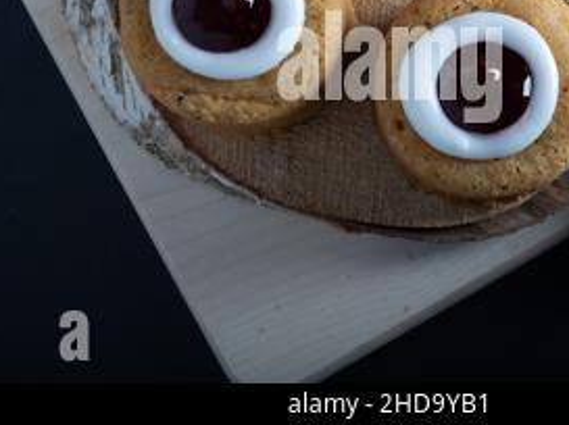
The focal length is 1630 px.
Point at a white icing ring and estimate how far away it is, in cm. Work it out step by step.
Position in the image: (428, 84)
Opposite edges: (399, 90), (557, 78)
Apparent size = sqrt((557 - 399)**2 + (90 - 78)**2) = 158 px
Physical size ~ 4.2 cm
Depth = focal length * physical size / apparent size = 1630 * 4.2 / 158 = 43.3 cm
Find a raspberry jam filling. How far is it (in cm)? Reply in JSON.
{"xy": [221, 7], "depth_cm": 42.7}
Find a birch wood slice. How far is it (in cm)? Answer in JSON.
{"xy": [342, 130], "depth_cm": 46.0}
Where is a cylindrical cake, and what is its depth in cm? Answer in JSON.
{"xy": [192, 80], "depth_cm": 43.3}
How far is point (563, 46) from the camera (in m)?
0.436
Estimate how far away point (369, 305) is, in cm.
49.4
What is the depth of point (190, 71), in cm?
43.2
